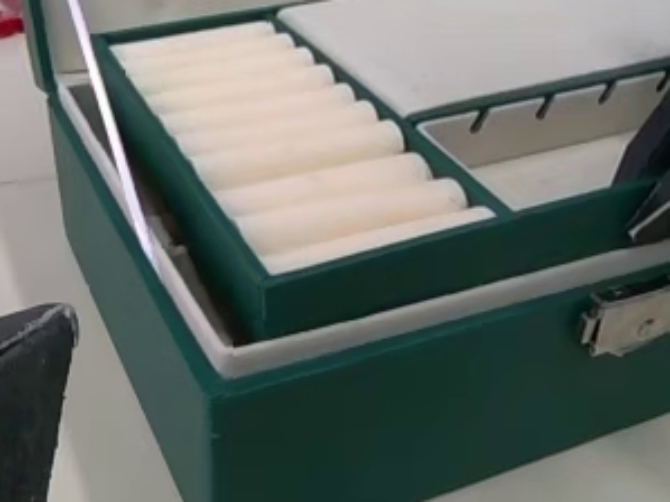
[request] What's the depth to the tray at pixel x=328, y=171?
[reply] 22.6 centimetres
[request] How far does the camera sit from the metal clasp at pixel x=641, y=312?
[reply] 21.3 centimetres
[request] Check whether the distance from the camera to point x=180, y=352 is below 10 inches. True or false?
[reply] true
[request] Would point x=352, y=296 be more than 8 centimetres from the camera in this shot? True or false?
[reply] true
